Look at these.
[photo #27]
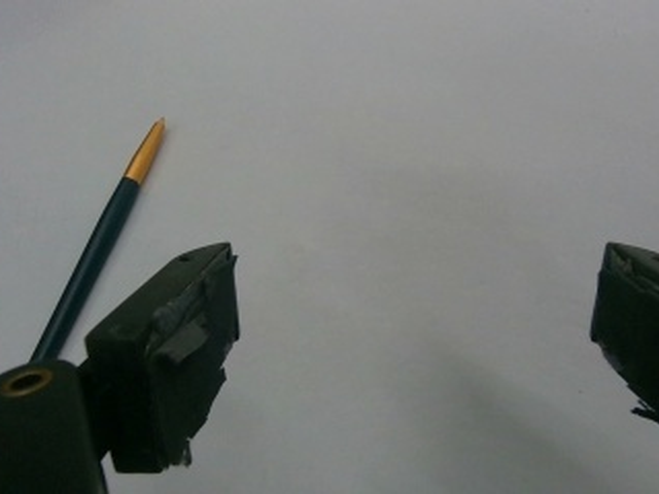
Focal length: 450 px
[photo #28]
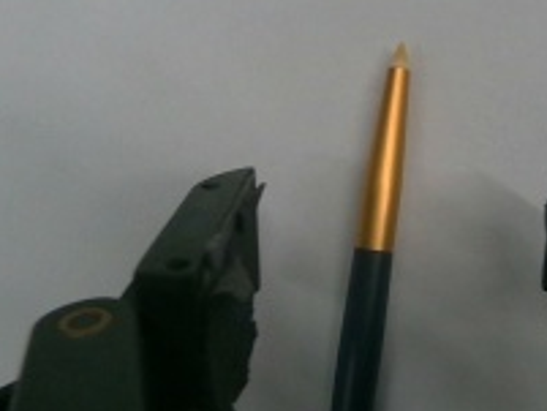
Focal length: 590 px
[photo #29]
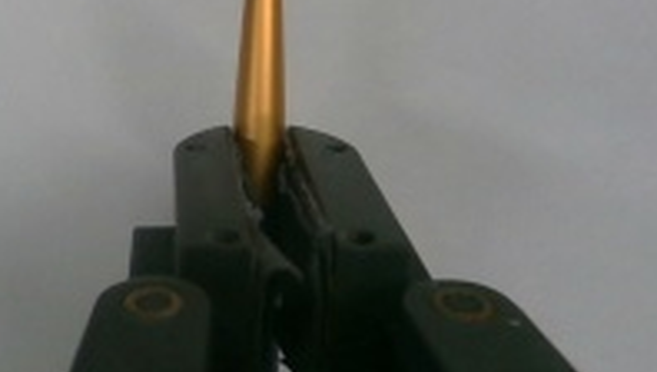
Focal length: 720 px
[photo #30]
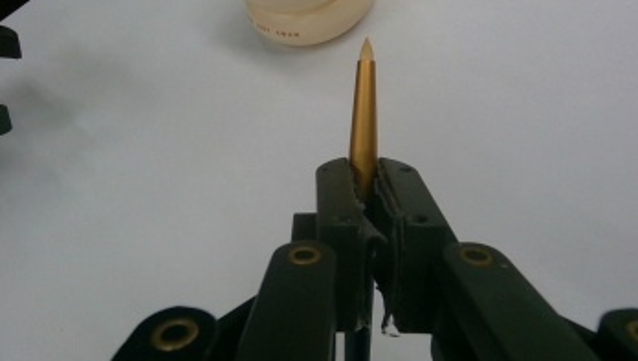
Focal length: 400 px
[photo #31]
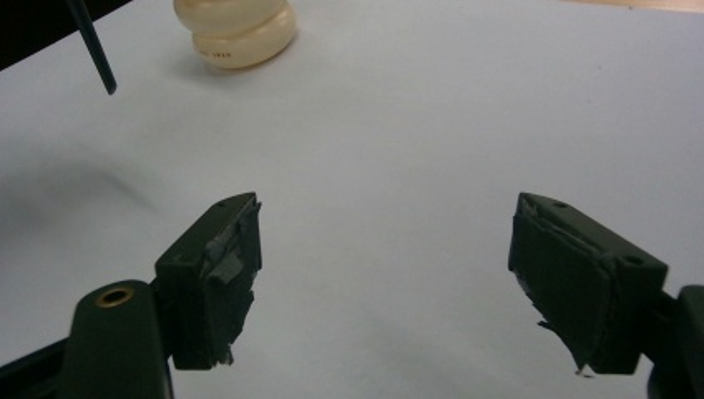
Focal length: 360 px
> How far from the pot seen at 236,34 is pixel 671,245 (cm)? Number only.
33.2
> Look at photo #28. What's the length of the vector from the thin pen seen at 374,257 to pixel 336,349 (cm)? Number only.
2.1
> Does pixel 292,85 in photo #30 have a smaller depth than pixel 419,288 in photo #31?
No.
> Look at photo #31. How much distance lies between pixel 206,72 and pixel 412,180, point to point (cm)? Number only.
24.6
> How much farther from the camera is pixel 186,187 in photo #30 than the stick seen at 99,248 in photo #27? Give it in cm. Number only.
9.3
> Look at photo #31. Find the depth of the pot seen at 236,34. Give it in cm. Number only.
31.3
